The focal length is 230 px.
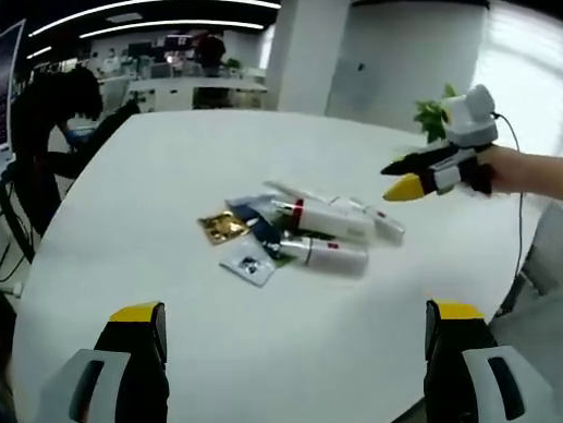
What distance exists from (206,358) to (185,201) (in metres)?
0.269

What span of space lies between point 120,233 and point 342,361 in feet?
1.107

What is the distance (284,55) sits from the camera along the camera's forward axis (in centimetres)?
228.0

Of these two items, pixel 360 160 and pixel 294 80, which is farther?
pixel 294 80

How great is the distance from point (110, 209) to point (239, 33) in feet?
20.517

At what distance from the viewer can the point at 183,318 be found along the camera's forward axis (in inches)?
8.23

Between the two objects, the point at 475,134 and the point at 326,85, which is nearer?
the point at 475,134

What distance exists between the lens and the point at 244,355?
0.189 meters

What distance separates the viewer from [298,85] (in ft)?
8.424

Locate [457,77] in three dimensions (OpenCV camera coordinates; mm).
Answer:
(1795, -1358, 1533)

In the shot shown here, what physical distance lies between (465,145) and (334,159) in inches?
17.76

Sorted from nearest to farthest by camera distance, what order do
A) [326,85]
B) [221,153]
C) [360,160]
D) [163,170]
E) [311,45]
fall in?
[163,170] → [221,153] → [360,160] → [311,45] → [326,85]

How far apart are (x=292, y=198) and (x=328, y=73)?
2830mm

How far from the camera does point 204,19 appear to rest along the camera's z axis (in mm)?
3946

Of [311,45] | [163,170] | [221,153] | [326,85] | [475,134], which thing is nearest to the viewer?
[475,134]

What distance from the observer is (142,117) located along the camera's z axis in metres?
0.801

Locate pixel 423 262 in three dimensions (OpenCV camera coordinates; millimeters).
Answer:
(240, 88, 333)

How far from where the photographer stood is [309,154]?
64.4 centimetres

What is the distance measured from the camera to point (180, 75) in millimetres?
3141

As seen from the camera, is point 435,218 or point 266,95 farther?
point 266,95

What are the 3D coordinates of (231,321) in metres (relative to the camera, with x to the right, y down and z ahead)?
(-0.053, 0.115, 0.220)

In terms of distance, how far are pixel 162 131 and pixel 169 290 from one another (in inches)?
24.41

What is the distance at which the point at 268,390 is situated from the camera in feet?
0.534
